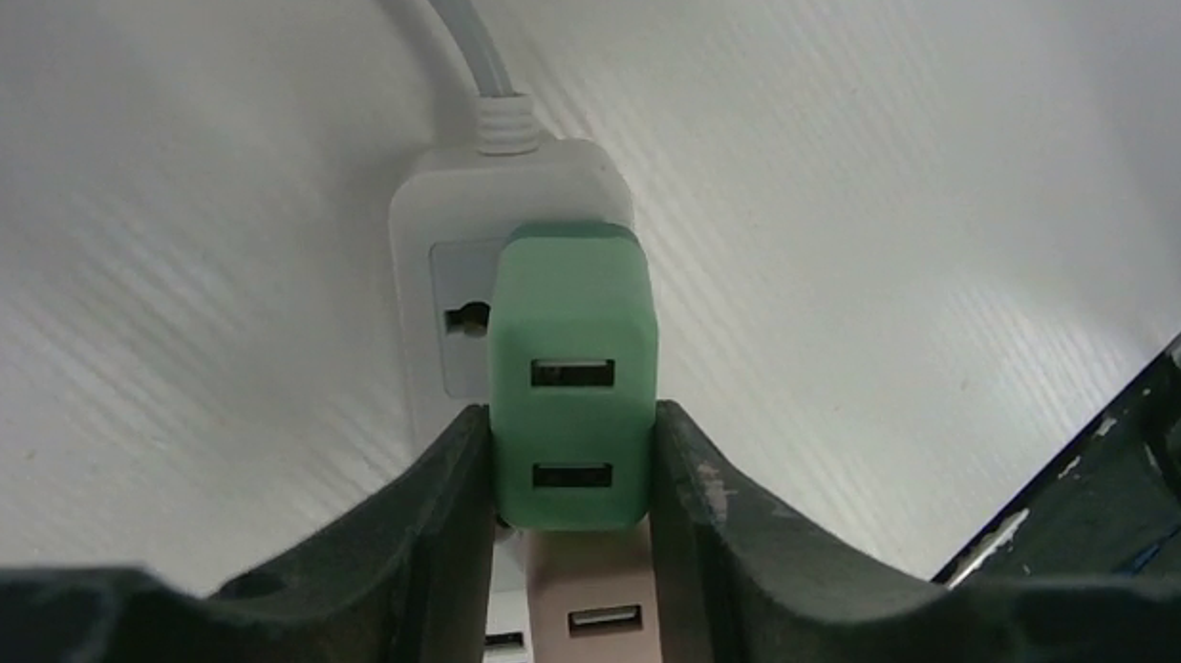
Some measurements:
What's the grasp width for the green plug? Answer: 0.026 m
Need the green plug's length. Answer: 0.053 m
